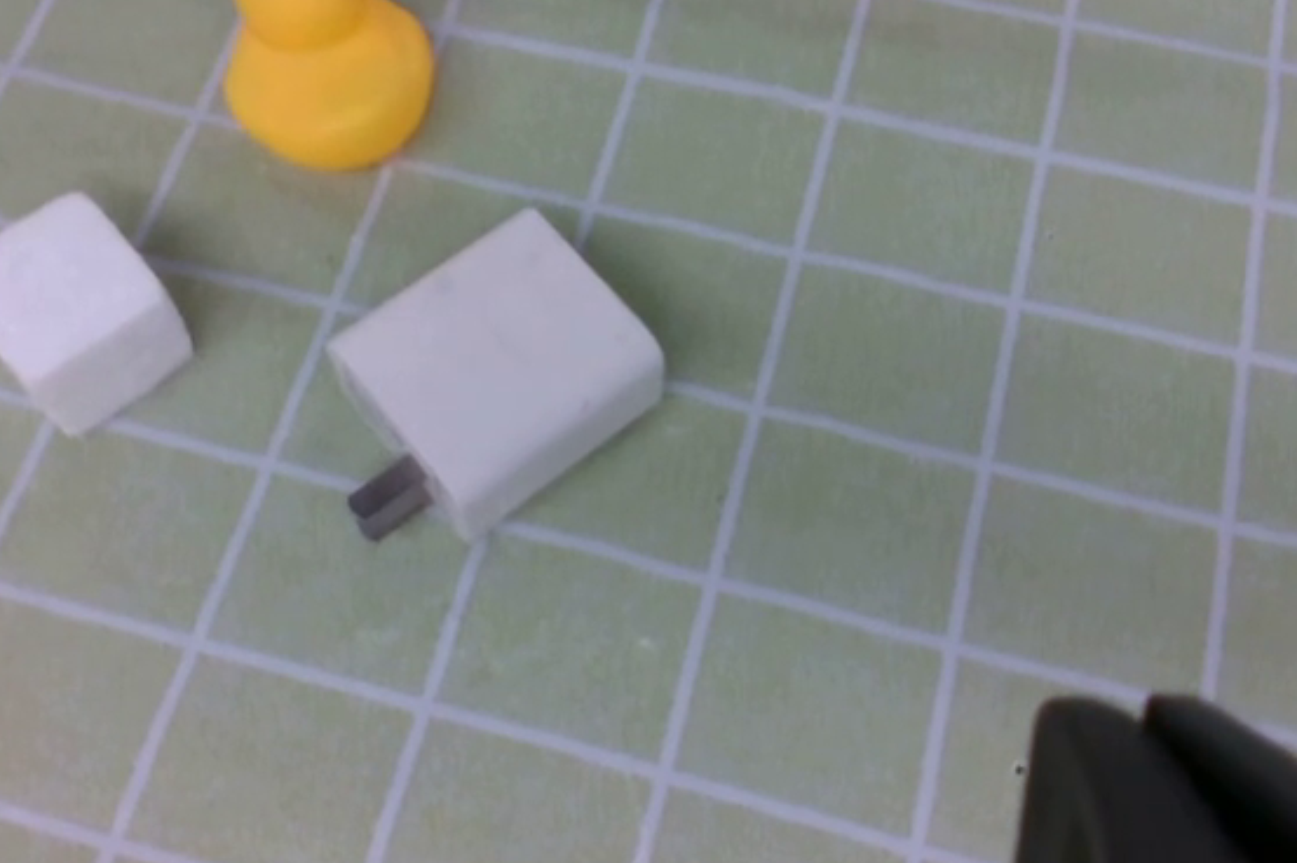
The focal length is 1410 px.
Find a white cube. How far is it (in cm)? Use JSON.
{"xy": [66, 306], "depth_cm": 29.4}
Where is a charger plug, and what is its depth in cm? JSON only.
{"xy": [496, 376], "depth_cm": 28.5}
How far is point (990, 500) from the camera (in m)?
0.305
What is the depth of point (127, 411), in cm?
31.5
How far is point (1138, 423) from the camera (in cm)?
31.3
